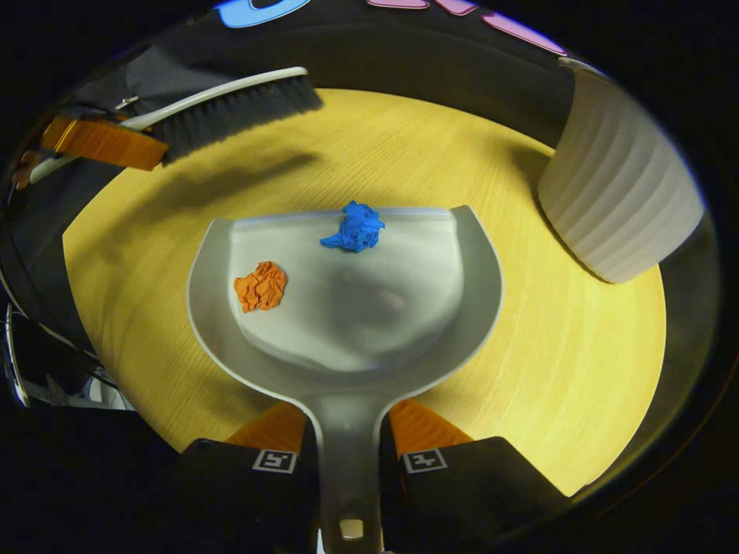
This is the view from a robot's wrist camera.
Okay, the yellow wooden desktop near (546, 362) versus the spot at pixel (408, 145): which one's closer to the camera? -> yellow wooden desktop near (546, 362)
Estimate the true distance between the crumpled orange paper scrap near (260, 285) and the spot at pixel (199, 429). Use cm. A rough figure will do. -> 15
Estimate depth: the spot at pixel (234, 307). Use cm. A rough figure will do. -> 16
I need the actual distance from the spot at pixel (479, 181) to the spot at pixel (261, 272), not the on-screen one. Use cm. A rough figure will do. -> 25
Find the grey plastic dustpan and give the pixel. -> (346, 308)
